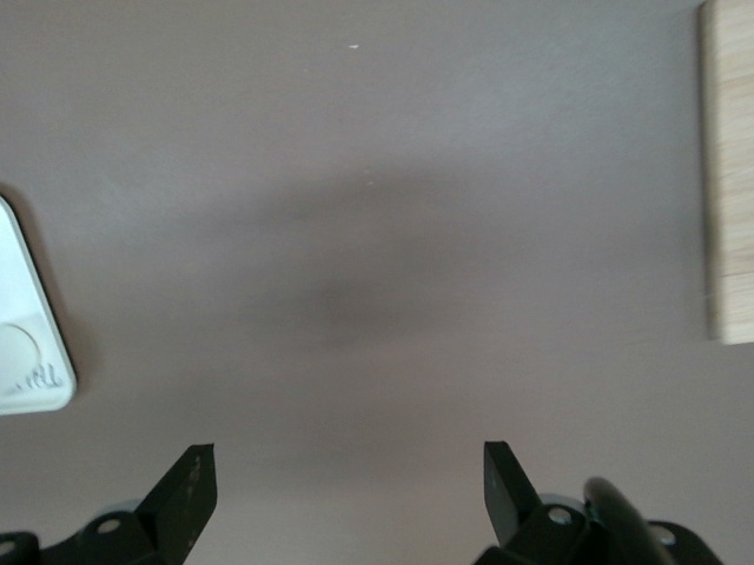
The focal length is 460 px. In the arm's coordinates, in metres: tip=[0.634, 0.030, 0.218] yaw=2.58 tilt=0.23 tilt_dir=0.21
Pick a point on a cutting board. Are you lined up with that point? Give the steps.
Cutting board: pixel (728, 177)
Spot straight below the gripper: (407, 285)
Error right in the picture ≈ 0.221 m
Error up in the picture ≈ 0.087 m
Picture right, in the arm's axes = (cos(yaw), sin(yaw)) = (cos(2.58), sin(2.58)) = (-0.846, 0.533)
Picture up, in the arm's axes = (-sin(yaw), cos(yaw)) = (-0.533, -0.846)
Move = error right * picture right + error up * picture up = 0.221 * (-0.846, 0.533) + 0.087 * (-0.533, -0.846) = (-0.233, 0.044) m
Goal = tip + move = (0.634, 0.030) + (-0.233, 0.044) = (0.401, 0.074) m
Distance to move = sqrt((-0.233)^2 + 0.044^2) = 0.237 m
Lined up (within 0.02 m)? 0.237 >= 0.02, so no
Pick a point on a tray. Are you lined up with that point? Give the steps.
Tray: pixel (25, 343)
Spot straight below the gripper: (407, 285)
Error right in the picture ≈ -0.367 m
Error up in the picture ≈ -0.068 m
Picture right, in the arm's axes = (cos(yaw), sin(yaw)) = (cos(2.58), sin(2.58)) = (-0.846, 0.533)
Picture up, in the arm's axes = (-sin(yaw), cos(yaw)) = (-0.533, -0.846)
Move = error right * picture right + error up * picture up = -0.367 * (-0.846, 0.533) + (-0.068) * (-0.533, -0.846) = (0.347, -0.138) m
Goal = tip + move = (0.634, 0.030) + (0.347, -0.138) = (0.981, -0.108) m
Distance to move = sqrt(0.347^2 + (-0.138)^2) = 0.373 m
Lined up (within 0.02 m)? 0.373 >= 0.02, so no
